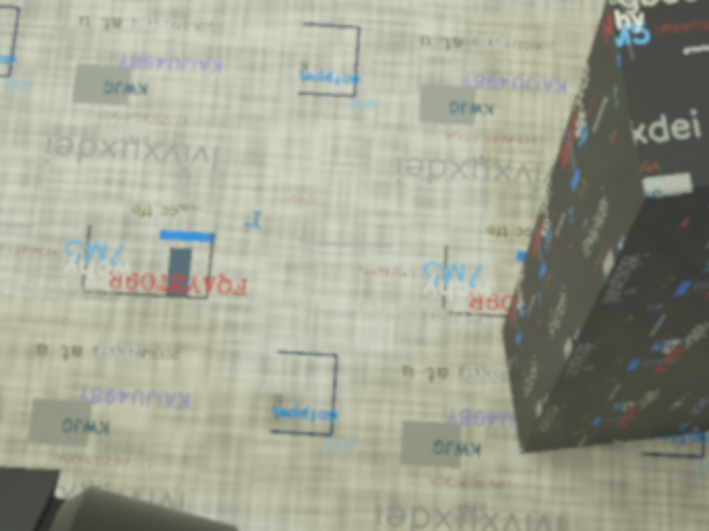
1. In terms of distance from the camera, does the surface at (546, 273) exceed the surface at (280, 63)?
Nope.
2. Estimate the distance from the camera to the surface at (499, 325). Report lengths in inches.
25.7in.
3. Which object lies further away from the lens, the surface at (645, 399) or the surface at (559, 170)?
The surface at (645, 399).
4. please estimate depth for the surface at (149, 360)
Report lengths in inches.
25.5in.
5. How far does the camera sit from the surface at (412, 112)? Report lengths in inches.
26.9in.
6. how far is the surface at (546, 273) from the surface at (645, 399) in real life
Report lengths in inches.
3.1in.
